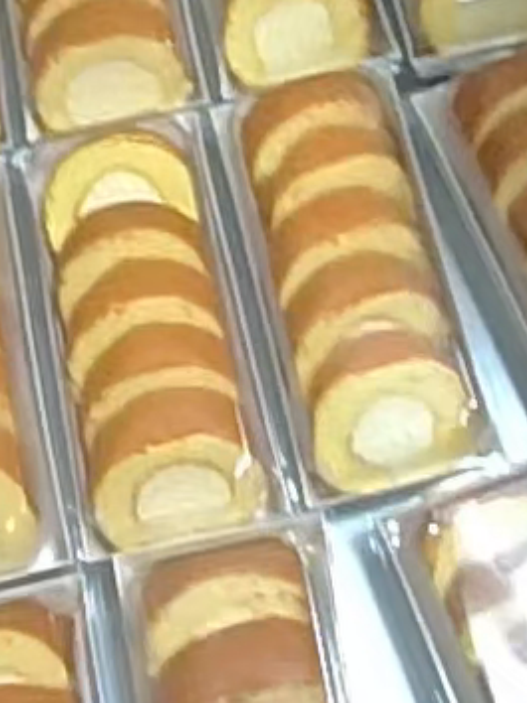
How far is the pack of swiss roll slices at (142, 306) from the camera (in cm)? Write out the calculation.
Edge pixels: (110, 125), (189, 539)
Physical span ≈ 17.9 cm
Apparent span = √((189 - 110)² + (539 - 125)²) = 421 px
Focal length ≈ 1230 px
Depth = focal length · physical span / apparent span = 1230 · 17.9 / 421 = 52.3 cm
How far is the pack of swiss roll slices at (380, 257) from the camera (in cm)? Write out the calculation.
Edge pixels: (295, 79), (411, 486)
Physical span ≈ 18.1 cm
Apparent span = √((411 - 295)² + (486 - 79)²) = 423 px
Depth = focal length · physical span / apparent span = 1230 · 18.1 / 423 = 52.6 cm
